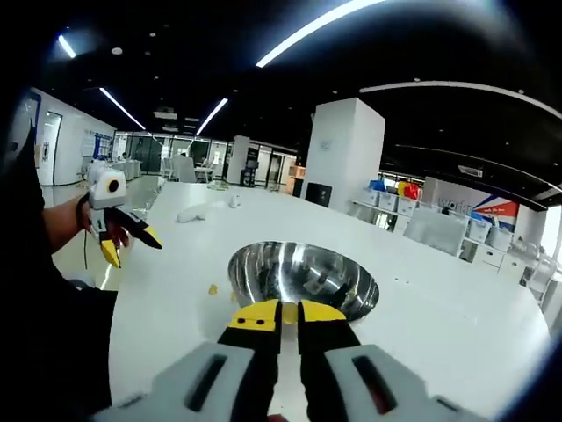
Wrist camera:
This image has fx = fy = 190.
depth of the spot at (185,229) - 51.8 cm
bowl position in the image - (303,275)
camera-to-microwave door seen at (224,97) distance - microwave door not visible
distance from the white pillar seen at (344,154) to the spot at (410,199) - 135.2 cm
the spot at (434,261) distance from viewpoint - 58.0 cm
